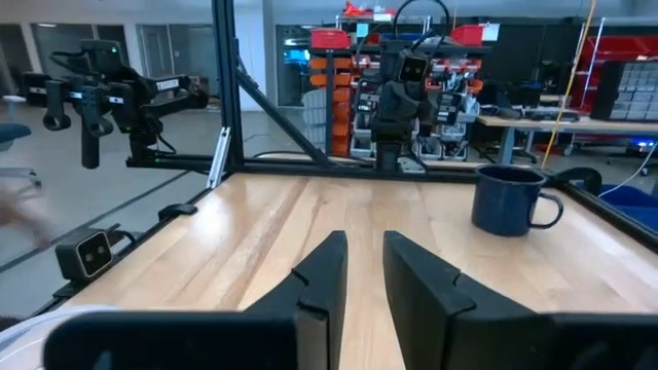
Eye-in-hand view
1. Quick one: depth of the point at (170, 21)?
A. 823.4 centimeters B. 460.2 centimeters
B.
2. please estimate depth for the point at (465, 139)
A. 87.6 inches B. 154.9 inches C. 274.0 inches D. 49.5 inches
A.
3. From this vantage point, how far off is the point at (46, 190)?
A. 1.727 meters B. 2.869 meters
B.
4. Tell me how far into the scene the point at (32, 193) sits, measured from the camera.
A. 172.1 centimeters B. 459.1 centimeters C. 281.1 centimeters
C.
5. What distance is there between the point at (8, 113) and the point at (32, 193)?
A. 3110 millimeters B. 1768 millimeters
B.
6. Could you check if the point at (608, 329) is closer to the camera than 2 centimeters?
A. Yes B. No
B.
